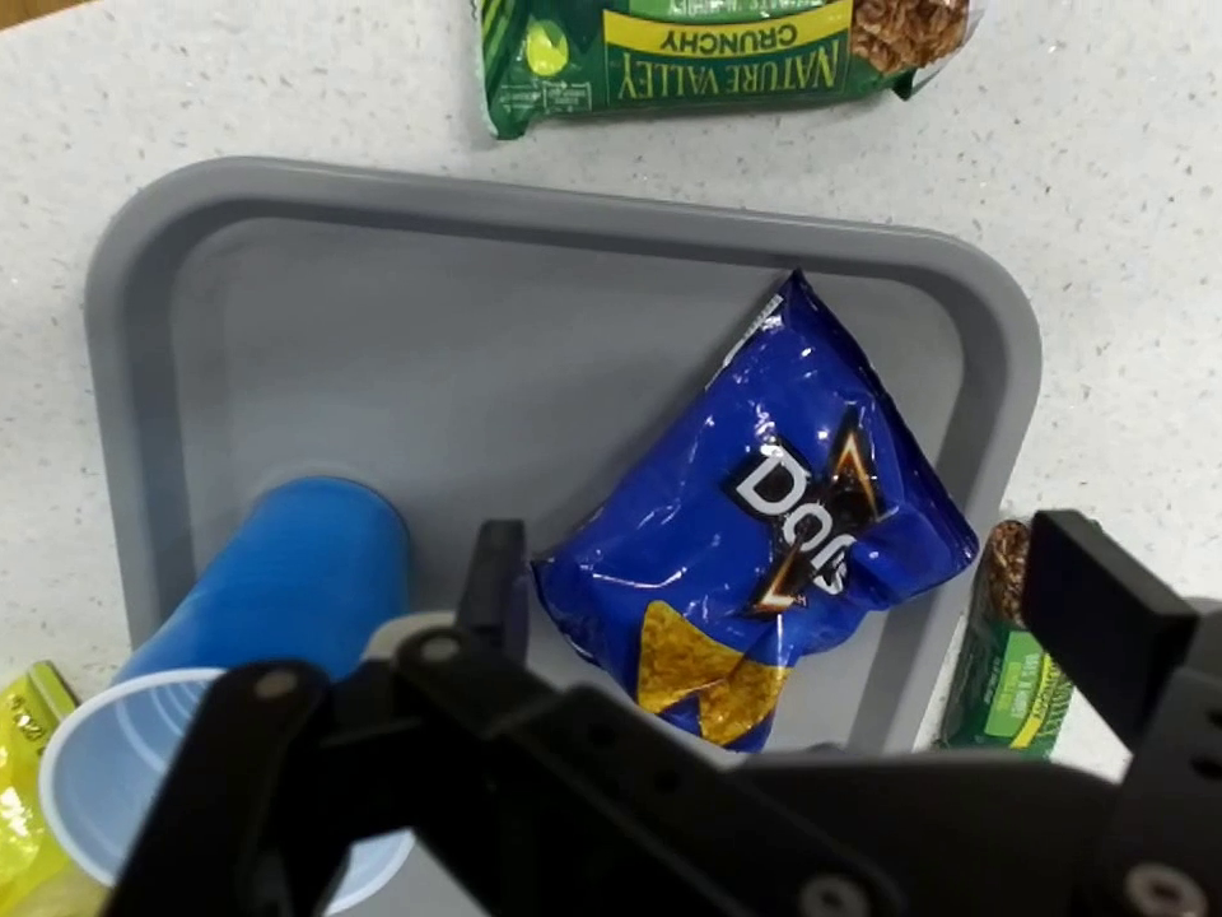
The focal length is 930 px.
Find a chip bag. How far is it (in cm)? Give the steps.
Position in the image: (777, 524)
Opposite edges: (601, 665), (894, 407)
Apparent size = sqrt((894 - 601)^2 + (665 - 407)^2) = 390 px
Real size: about 12.7 cm
Depth = focal length * real size / apparent size = 930 * 12.7 / 390 = 30.3 cm
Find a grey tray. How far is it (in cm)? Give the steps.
Position in the image: (437, 339)
Opposite edges: (98, 408), (1030, 310)
Apparent size = sqrt((1030 - 98)^2 + (408 - 310)^2) = 937 px
Real size: about 29.7 cm
Depth = focal length * real size / apparent size = 930 * 29.7 / 937 = 29.5 cm
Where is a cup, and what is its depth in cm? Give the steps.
Position in the image: (302, 587)
Opposite edges: (61, 842), (385, 502)
Apparent size = sqrt((385 - 61)^2 + (842 - 502)^2) = 470 px
Real size: about 13.4 cm
Depth = focal length * real size / apparent size = 930 * 13.4 / 470 = 26.5 cm
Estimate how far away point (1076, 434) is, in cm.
33.8
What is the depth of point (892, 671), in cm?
37.3
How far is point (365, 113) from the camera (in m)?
0.275
